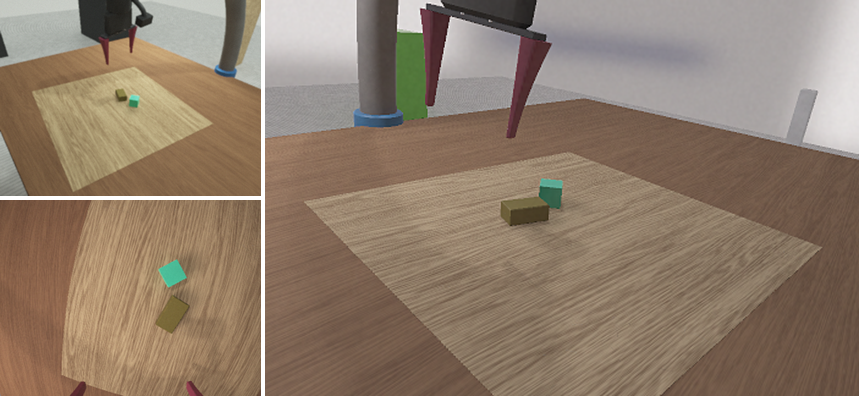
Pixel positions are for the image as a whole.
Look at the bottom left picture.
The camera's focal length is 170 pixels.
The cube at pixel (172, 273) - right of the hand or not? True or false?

True

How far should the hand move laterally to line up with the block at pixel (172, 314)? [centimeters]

Right: 5.2cm

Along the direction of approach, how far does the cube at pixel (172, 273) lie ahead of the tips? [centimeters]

Roughly 7.4cm

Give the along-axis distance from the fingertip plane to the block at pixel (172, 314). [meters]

Roughly 0.086m

